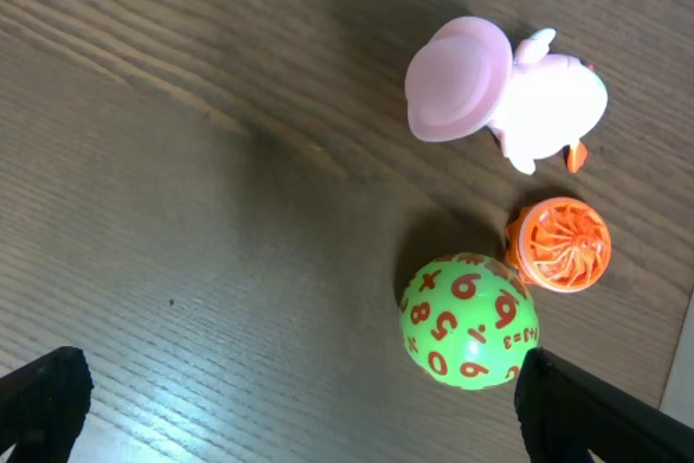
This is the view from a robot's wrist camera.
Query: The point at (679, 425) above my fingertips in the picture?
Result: No.
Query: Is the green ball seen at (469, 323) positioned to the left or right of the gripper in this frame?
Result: Right, that's it.
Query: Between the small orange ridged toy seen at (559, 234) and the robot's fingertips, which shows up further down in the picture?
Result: The robot's fingertips are further down in the picture.
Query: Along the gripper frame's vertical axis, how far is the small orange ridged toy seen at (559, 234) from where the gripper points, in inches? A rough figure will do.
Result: Go 2 in down.
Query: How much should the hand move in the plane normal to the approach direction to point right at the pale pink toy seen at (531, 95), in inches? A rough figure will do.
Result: Shift 5 in to the right and 1 in up.
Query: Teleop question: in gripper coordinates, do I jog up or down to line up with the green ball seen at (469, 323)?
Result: For pointing at the green ball seen at (469, 323), the required vertical shift in the gripper's frame is down.
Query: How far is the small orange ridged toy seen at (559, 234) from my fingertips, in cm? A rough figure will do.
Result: 21 cm in a straight line.
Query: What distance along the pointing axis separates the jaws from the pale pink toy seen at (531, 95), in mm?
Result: Around 169 mm forward.
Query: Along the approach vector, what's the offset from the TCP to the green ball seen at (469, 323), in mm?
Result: Around 86 mm to go.
